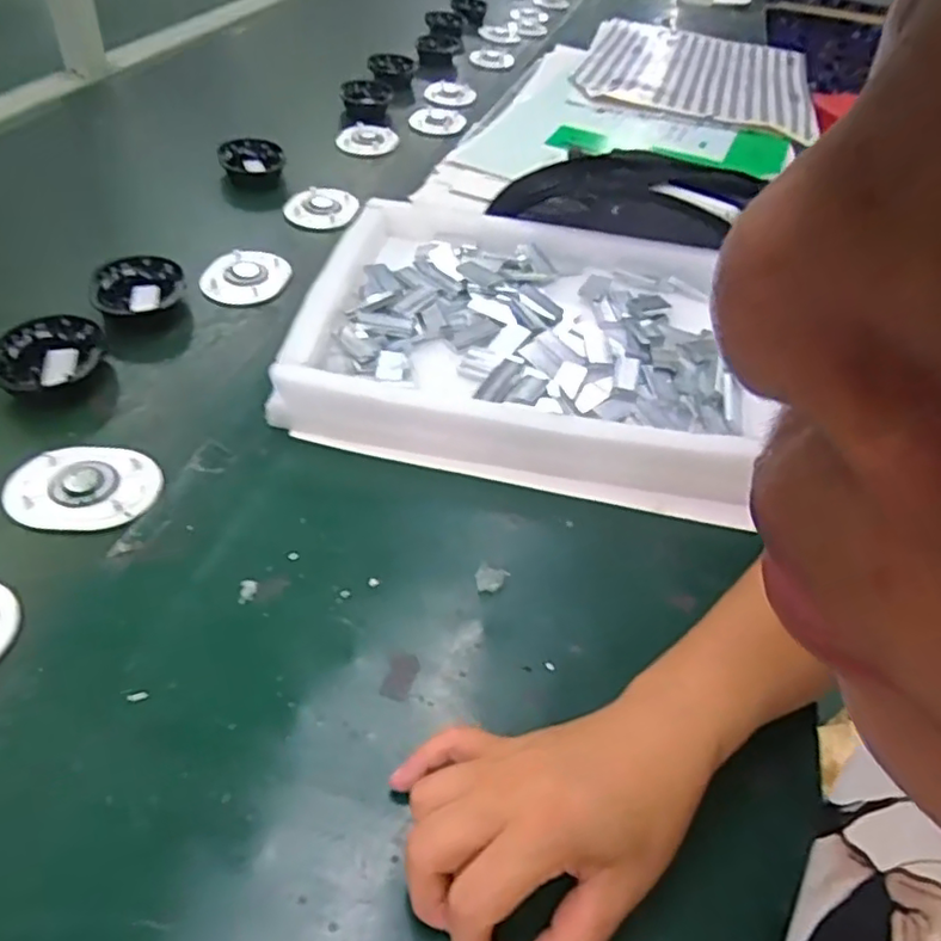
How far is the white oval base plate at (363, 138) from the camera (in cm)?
90.4
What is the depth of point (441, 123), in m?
0.980
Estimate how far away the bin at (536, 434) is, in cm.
59.0
